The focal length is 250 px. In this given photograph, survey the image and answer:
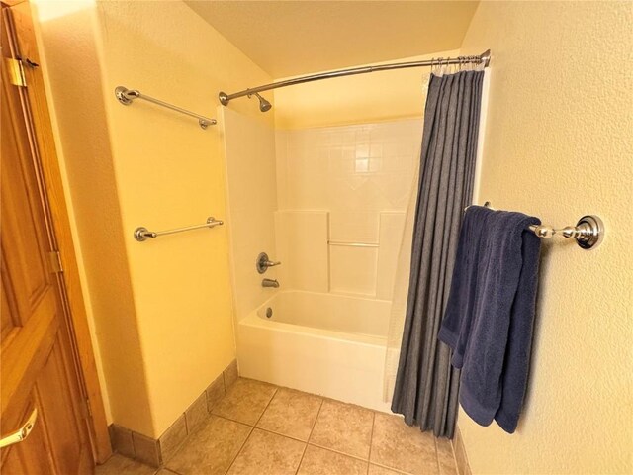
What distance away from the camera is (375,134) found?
2.08 m

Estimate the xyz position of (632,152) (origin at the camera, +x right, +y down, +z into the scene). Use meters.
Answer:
(0.53, -0.14, 0.42)

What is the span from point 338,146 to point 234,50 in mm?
1010

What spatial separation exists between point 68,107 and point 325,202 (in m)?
1.71

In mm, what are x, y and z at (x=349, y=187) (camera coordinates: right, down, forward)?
(293, -441, 2232)

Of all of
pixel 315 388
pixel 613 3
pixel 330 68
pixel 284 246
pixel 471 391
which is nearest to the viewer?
pixel 613 3

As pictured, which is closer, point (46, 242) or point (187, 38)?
point (46, 242)

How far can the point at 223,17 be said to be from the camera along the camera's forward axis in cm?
143

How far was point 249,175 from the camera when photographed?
1.92 m

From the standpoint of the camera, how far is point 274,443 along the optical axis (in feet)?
4.54

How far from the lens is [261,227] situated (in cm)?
212

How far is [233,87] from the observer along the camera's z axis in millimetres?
1723

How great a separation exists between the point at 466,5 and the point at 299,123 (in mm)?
1365

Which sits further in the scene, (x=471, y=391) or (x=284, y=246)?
(x=284, y=246)

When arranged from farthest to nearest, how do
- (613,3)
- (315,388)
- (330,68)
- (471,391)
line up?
(330,68) > (315,388) > (471,391) > (613,3)

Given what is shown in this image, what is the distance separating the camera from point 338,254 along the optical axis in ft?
7.75

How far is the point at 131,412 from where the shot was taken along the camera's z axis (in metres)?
1.28

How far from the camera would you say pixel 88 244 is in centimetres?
116

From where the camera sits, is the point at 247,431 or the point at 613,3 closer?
the point at 613,3

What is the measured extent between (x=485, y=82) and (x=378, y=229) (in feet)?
4.15

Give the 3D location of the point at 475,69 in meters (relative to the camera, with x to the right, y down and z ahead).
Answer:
(0.72, -0.76, 1.15)

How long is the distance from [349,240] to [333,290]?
20.0 inches

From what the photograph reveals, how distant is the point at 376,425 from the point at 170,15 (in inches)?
97.3
